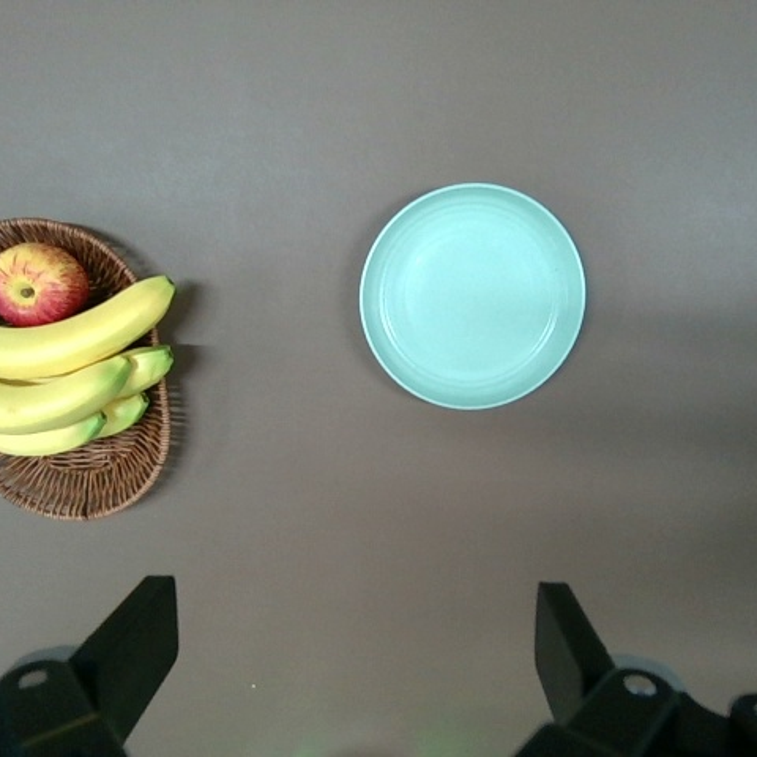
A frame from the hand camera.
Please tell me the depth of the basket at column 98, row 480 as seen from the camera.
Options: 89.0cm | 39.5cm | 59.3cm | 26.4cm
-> 59.3cm
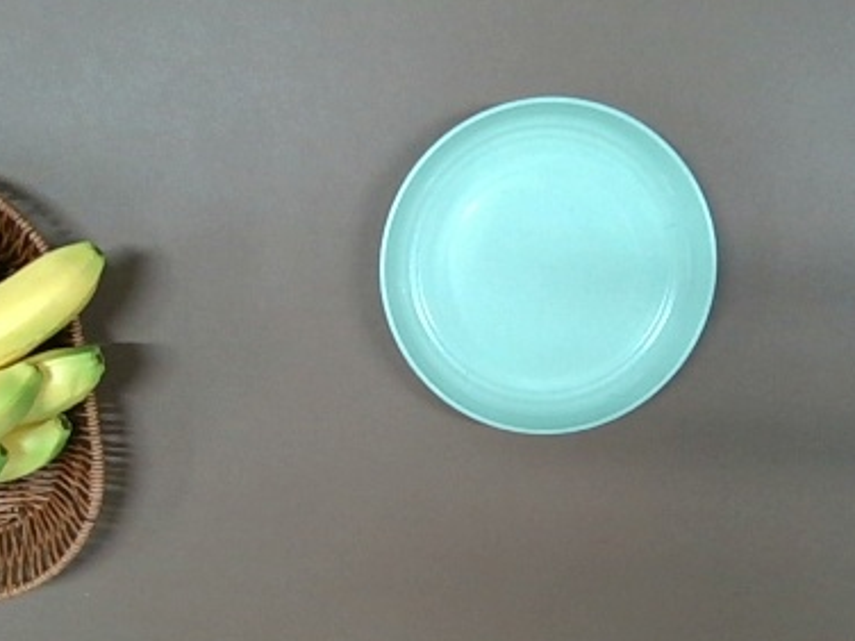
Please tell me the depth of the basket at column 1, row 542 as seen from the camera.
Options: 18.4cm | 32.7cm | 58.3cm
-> 58.3cm
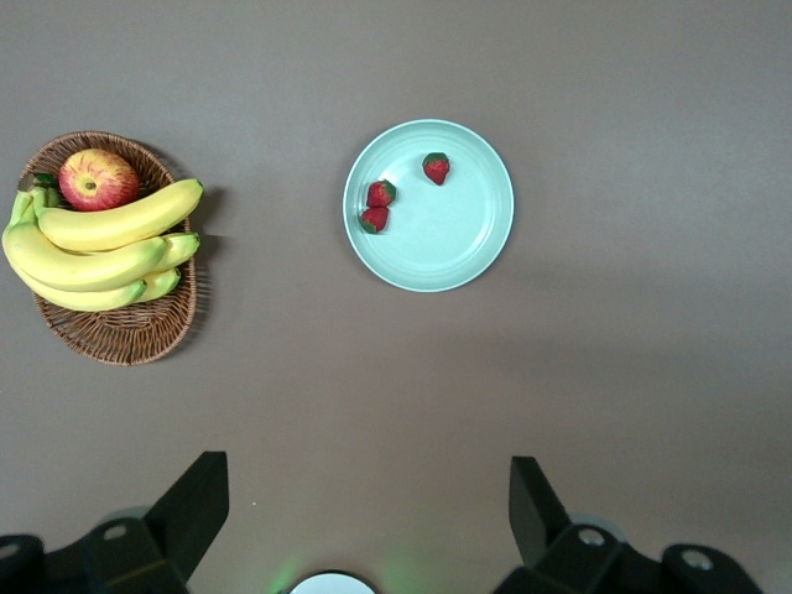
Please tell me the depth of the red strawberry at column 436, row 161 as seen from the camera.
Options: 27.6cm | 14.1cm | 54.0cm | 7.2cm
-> 54.0cm
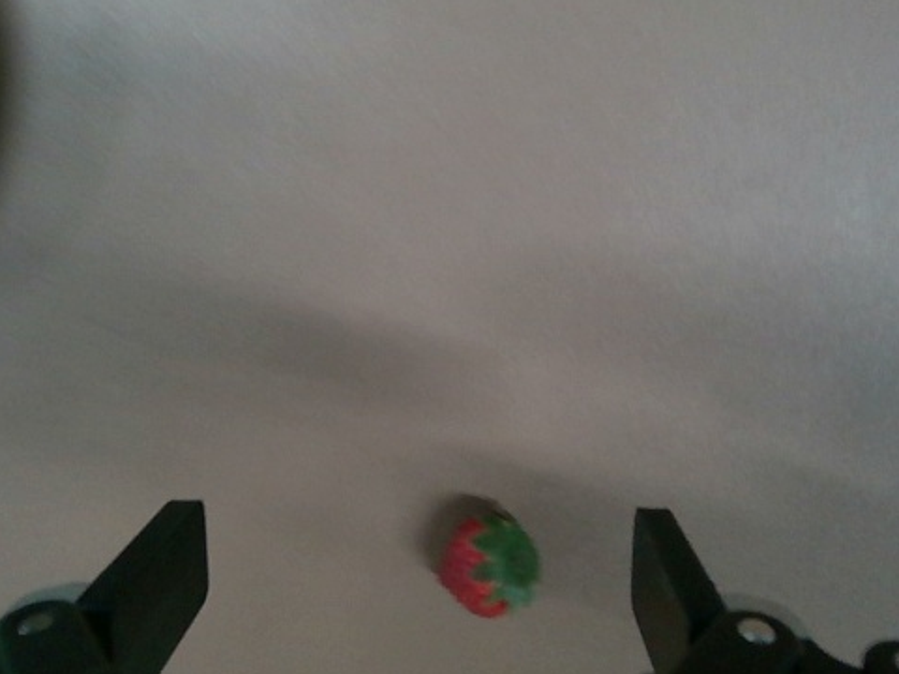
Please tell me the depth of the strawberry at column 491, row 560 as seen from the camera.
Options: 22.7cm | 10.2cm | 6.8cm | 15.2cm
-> 22.7cm
